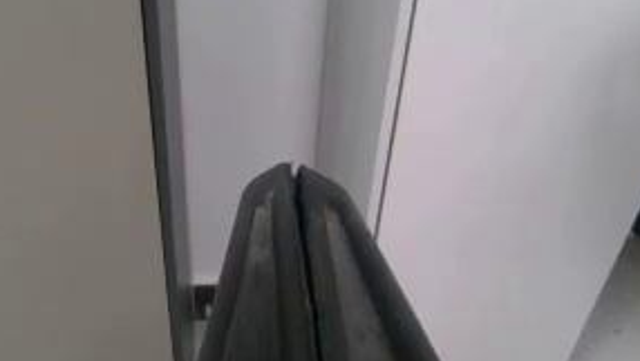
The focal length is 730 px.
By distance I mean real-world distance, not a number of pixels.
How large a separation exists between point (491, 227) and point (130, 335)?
1.210 ft

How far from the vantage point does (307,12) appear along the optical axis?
836 millimetres

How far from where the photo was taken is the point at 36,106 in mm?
557

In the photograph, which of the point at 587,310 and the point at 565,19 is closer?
the point at 565,19

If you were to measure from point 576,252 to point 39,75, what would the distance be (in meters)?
0.52

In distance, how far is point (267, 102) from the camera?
0.90 meters

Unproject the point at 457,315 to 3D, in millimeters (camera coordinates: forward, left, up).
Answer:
(764, -139, -139)

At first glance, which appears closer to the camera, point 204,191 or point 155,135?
point 155,135

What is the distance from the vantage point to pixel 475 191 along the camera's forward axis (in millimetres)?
663

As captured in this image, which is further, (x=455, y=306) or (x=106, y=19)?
(x=455, y=306)

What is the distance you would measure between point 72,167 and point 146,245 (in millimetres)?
105

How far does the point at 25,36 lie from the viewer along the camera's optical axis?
1.719 ft

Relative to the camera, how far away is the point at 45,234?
0.63 metres

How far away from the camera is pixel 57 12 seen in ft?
1.70

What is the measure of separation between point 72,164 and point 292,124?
1.236 ft

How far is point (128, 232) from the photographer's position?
64.1 centimetres

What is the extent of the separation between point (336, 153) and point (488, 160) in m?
0.20

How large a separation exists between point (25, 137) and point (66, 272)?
0.15m

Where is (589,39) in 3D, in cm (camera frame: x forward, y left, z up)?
(58.3, -20.1, 10.5)

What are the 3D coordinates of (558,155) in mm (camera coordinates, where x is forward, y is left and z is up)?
(651, -200, 20)

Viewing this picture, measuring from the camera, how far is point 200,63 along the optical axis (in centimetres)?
85.5
